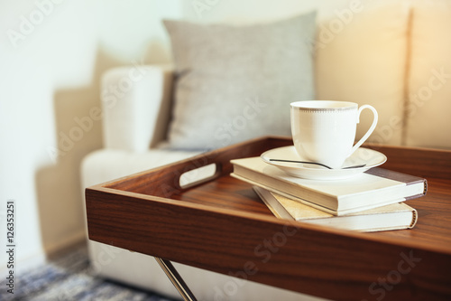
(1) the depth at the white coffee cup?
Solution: 77 cm
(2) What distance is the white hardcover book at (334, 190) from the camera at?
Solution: 73 cm
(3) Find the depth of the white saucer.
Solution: 76 cm
